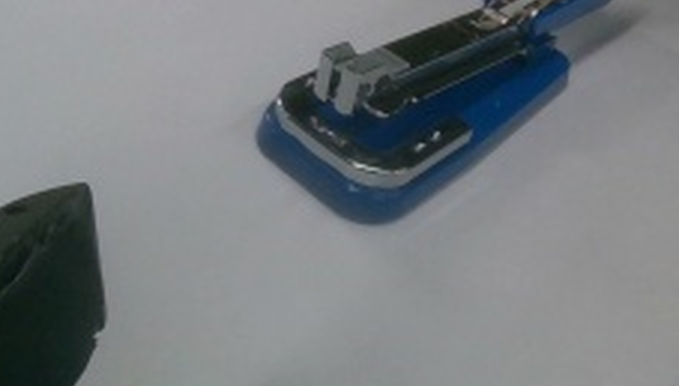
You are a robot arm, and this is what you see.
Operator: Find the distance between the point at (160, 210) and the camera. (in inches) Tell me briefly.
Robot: The point at (160, 210) sits 7.1 in from the camera.
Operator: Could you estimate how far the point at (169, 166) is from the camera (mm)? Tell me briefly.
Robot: Seen from the camera, the point at (169, 166) lies at a depth of 195 mm.
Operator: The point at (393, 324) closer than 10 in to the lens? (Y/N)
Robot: Y
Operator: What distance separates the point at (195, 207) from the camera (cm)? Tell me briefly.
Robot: The estimated depth of the point at (195, 207) from the camera is 18.4 cm.
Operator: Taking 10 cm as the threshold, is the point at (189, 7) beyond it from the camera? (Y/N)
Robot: Y
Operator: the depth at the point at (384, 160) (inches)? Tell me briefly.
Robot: The point at (384, 160) has a depth from the camera of 7.4 in.
